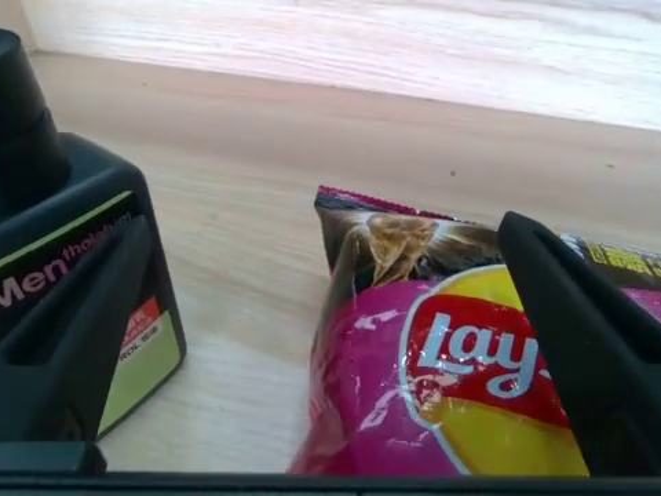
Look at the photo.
Operator: Say the depth of the point at 656,466. Report lengths in mm. No need to be exact. Leave out the unit.
Robot: 71
Operator: How far does the point at 127,234 lie from the point of view of this shot in mm? No need to be exact. Leave out the unit.
Robot: 113
Operator: So how far is the point at 127,234 from the point at 114,430 in mm? No need to be exact. Leave out the unit.
Robot: 89
Operator: Give me the direct distance from the point at 247,281 to the point at 534,357. Report lengths in mm. No need to be exact. Leave out the unit.
Robot: 131
Operator: Which of the point at 114,430 and the point at 408,434 is the camera farther from?
Robot: point at 114,430
Operator: What's the distance to the point at 247,281 from the camera position in mm? No need to be exact. Leave out the unit.
Robot: 212
Operator: Which one is more in the foreground, the point at 225,301 or the point at 534,357?
Robot: point at 534,357
Operator: distance the point at 656,466 and the point at 225,301
Report lengths in mm. No need to be exact. Leave out the unit.
Robot: 166
